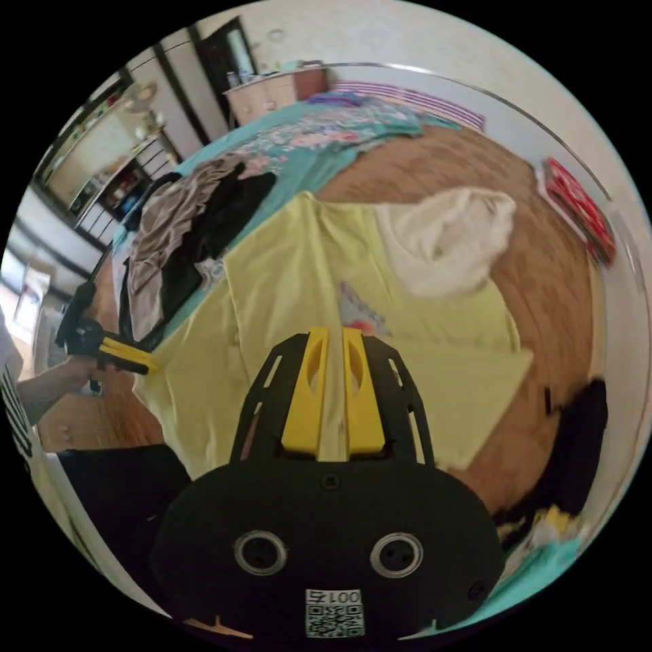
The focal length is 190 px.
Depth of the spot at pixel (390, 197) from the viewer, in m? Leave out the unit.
0.411
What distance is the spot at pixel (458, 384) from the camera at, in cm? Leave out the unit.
27.9
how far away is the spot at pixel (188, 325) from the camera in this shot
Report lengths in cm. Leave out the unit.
34.4
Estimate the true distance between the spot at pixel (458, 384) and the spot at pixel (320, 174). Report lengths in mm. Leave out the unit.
639
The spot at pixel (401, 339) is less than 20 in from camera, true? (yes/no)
Yes
